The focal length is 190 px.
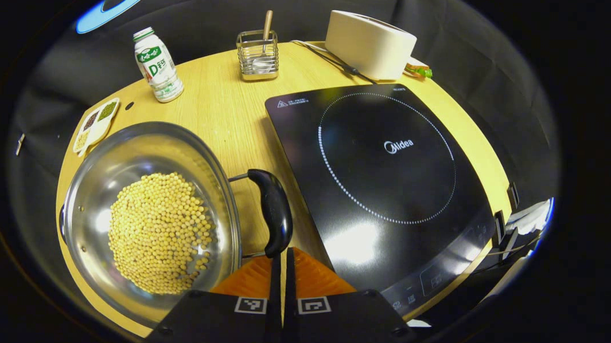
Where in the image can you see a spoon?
(267, 26)

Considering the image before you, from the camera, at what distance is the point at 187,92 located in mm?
291

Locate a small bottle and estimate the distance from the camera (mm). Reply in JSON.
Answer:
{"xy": [156, 66], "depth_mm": 189}

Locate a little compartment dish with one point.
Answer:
(95, 122)

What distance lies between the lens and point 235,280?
0.084 meters

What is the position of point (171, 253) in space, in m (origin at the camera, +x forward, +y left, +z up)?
(0.149, 0.148, -0.111)

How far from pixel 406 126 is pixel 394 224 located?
0.485ft

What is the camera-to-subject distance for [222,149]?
235mm

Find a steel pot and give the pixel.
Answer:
[88,186]

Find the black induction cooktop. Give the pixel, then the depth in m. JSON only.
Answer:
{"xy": [387, 174], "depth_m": 0.182}

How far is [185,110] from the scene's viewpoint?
0.874 ft

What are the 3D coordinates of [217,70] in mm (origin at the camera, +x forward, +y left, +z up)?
(336, 202, 276)

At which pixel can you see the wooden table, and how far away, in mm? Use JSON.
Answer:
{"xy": [226, 106], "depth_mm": 277}

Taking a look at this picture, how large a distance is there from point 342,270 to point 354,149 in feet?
0.449

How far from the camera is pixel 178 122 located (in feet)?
0.825

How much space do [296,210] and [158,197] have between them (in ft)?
0.577

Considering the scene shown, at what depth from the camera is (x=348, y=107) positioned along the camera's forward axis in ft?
0.723

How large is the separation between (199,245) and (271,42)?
367 mm

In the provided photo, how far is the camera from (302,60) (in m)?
0.373

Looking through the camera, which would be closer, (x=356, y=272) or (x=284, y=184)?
(x=356, y=272)

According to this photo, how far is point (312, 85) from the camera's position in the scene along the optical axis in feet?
1.057

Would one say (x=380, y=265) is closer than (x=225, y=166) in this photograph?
Yes

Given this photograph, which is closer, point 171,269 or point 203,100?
point 171,269
